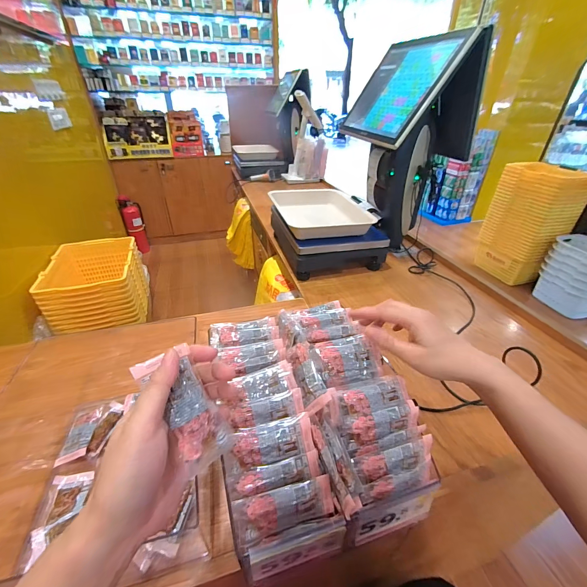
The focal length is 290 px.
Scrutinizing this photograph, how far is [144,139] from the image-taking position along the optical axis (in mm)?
2217

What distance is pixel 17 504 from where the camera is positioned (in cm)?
37.0

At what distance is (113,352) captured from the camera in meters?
0.61

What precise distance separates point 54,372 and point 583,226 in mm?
2913

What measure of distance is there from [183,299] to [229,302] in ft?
1.05

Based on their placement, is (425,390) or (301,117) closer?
(425,390)

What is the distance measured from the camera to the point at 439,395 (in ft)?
1.69

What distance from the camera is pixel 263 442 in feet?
0.95

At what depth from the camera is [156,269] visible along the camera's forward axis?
7.331 ft

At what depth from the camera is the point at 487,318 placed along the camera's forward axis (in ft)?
2.29

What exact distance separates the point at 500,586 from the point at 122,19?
327.1cm

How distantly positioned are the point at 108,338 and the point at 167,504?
0.56 m

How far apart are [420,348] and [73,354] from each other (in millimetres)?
663

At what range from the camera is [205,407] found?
0.23 metres

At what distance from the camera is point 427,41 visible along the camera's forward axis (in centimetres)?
73.9

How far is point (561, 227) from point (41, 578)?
2.80m

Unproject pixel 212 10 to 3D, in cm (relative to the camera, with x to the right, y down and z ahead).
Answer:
(-54.5, -190.6, 198.4)

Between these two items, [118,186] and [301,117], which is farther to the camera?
[118,186]

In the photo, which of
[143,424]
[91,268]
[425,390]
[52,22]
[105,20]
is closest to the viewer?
[143,424]

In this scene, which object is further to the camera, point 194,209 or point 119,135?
point 194,209

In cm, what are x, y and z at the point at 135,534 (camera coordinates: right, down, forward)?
(-9.9, 15.0, 18.4)

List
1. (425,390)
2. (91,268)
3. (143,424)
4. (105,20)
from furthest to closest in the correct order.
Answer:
(105,20) > (91,268) > (425,390) > (143,424)

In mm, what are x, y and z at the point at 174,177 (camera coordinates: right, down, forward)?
(-955, -932, 2374)
